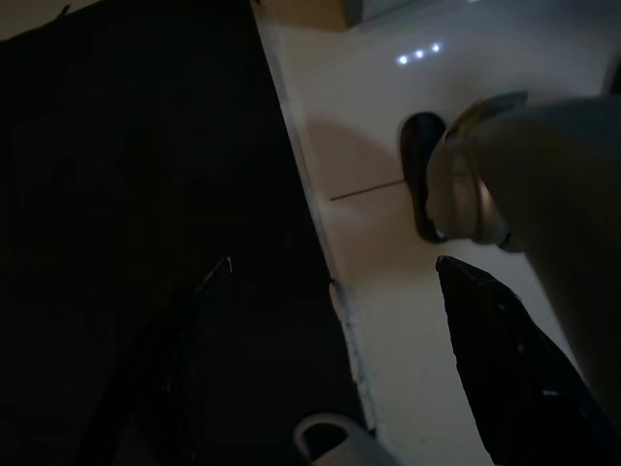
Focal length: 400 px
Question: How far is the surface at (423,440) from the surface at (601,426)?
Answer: I'd say 693 millimetres.

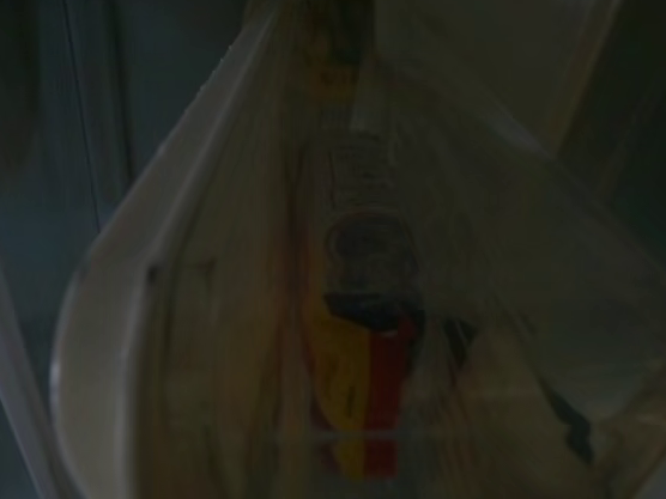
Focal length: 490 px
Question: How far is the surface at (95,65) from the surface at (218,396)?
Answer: I'd say 376 millimetres.

